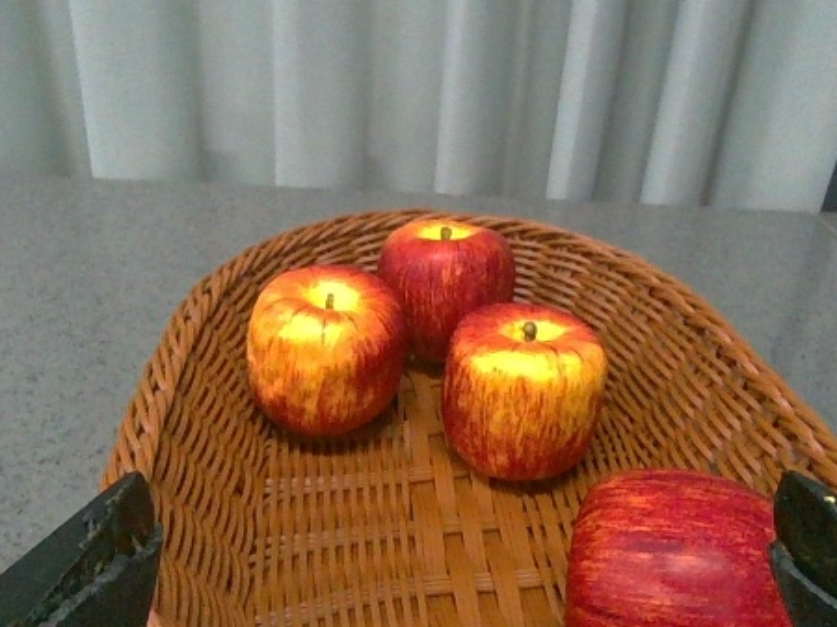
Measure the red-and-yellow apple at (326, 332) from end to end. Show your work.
True size ≈ 7.3 cm
Opposite edges: (326, 266), (326, 436)
Apparent size = 436 - 266 = 170 px
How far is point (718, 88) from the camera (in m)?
0.609
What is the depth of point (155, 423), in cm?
25.2
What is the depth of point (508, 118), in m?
0.647
